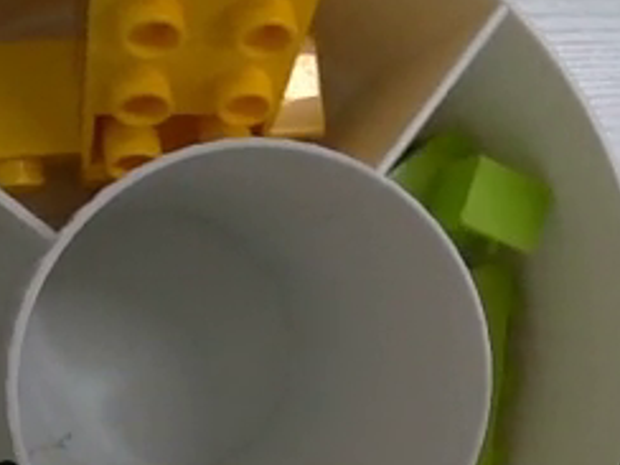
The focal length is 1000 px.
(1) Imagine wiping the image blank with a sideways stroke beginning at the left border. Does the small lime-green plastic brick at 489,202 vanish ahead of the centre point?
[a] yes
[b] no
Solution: [b]
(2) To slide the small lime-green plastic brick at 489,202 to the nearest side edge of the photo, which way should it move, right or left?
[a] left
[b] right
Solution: [b]
